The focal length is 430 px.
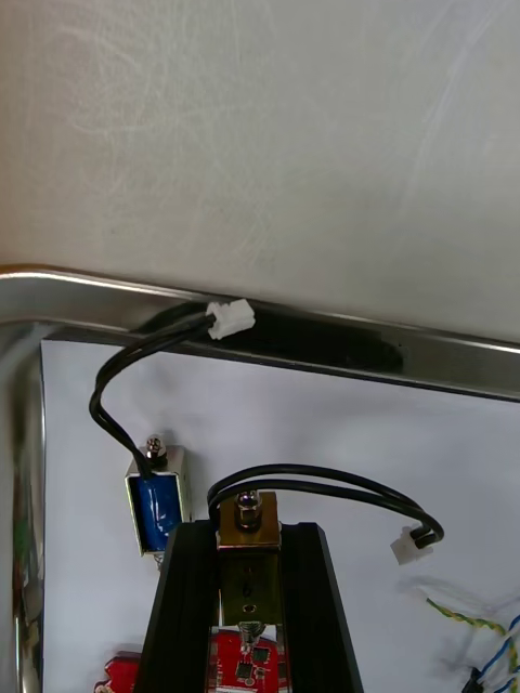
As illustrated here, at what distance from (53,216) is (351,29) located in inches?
3.36

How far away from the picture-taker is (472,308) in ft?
0.394

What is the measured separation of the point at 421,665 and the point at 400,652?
0.039ft

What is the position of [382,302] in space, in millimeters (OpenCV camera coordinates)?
(37, -9, 119)

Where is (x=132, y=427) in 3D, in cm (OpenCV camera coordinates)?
(-3.5, 2.7, 12.7)

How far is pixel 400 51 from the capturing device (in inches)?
3.92

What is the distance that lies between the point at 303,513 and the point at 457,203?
0.104m

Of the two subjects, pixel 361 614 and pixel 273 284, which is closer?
pixel 273 284

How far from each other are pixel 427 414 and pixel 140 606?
0.120m

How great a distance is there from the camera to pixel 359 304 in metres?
0.119

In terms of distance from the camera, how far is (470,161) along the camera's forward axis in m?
0.108

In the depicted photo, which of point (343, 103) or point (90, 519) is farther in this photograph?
point (90, 519)

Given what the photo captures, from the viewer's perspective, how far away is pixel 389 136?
4.15 inches

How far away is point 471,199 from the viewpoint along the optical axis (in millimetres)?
111

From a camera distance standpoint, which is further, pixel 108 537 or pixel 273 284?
pixel 108 537

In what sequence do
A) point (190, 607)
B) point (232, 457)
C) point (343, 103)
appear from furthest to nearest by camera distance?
1. point (232, 457)
2. point (343, 103)
3. point (190, 607)

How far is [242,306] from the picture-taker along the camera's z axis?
8.0 cm

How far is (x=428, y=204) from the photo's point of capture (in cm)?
11.1

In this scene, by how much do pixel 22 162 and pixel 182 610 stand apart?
0.107 m

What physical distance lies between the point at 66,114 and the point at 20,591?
0.484 feet

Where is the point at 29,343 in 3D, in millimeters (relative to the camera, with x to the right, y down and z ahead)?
(-58, 2, 112)

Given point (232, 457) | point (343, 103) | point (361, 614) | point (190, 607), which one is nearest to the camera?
point (190, 607)

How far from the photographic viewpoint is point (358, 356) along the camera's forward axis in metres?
0.122
